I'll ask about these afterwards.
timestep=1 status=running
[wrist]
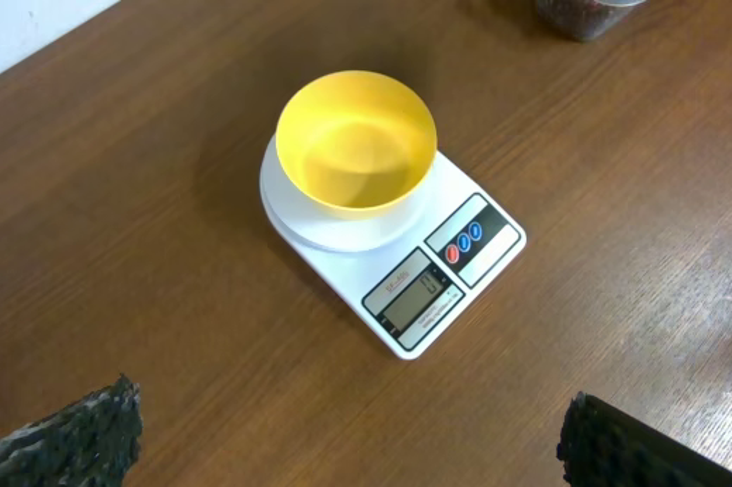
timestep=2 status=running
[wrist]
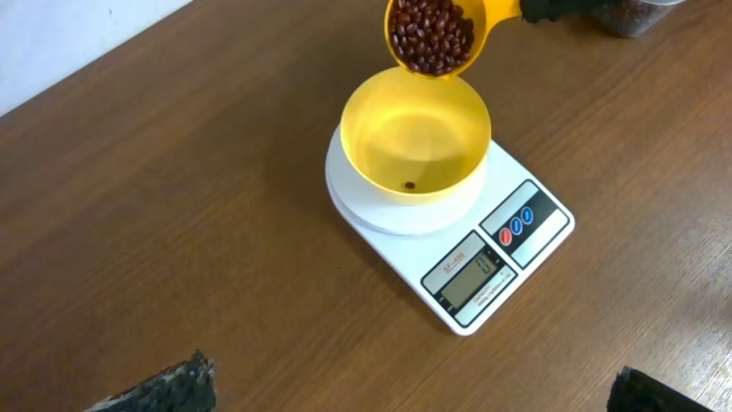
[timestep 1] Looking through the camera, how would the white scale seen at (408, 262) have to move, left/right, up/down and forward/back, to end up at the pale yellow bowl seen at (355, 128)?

0.044 metres left, then 0.114 metres up, then 0.017 metres forward

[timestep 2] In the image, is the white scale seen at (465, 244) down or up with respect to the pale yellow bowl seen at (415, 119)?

down

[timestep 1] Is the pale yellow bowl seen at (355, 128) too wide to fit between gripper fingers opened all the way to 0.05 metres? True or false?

true

